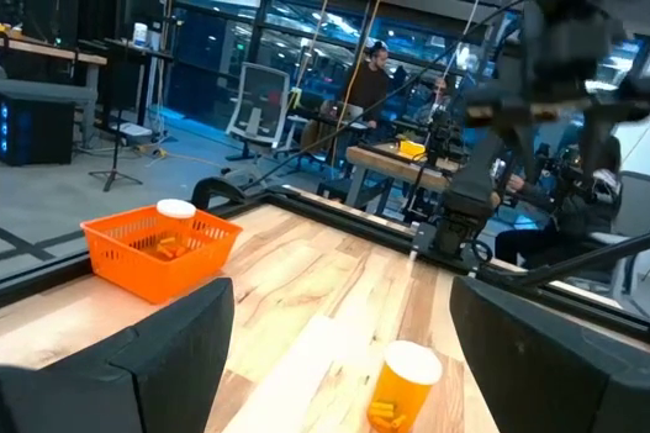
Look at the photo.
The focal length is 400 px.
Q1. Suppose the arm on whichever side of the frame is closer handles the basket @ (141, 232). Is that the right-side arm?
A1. no

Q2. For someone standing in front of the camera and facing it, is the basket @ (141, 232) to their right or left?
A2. right

